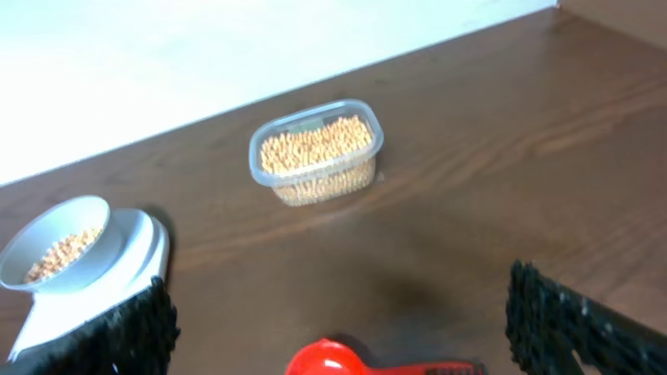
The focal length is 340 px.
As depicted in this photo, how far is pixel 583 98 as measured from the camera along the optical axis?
1.500ft

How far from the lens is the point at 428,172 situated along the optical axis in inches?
16.83

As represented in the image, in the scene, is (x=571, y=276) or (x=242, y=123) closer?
(x=571, y=276)

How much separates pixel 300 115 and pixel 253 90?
0.241 meters

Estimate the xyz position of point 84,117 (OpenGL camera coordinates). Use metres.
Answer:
(-0.444, 0.124, -0.606)

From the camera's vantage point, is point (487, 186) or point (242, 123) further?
point (242, 123)

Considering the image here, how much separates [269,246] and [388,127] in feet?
0.823

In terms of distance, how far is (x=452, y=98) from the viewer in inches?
20.66

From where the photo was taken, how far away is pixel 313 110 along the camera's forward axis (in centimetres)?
44.7

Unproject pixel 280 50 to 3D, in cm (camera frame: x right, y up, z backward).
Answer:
(-8.9, 24.3, -60.7)

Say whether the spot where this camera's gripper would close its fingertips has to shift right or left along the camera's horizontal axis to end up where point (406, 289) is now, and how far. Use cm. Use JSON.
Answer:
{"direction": "right", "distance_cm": 7.4}

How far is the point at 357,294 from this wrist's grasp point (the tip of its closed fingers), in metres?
0.251

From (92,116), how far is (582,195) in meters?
0.755

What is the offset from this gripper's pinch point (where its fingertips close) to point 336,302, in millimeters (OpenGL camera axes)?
(6, -80, -238)

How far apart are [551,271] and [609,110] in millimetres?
265

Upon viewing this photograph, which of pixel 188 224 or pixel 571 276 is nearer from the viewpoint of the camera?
pixel 571 276

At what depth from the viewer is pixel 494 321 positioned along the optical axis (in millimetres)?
288

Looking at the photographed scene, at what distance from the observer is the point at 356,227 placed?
391 millimetres

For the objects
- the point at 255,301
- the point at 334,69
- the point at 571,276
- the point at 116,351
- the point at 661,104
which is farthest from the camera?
the point at 334,69

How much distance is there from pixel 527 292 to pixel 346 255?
0.292m

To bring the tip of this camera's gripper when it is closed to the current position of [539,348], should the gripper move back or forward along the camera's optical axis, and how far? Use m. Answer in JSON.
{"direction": "back", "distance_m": 0.021}

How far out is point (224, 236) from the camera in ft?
1.400

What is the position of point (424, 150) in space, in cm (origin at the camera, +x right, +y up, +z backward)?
(12.8, 4.8, -45.8)

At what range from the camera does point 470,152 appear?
435 mm

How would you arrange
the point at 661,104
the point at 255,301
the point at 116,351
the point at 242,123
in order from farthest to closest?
the point at 242,123
the point at 661,104
the point at 255,301
the point at 116,351

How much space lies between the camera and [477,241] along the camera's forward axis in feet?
1.130

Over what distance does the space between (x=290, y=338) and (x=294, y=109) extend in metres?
0.400
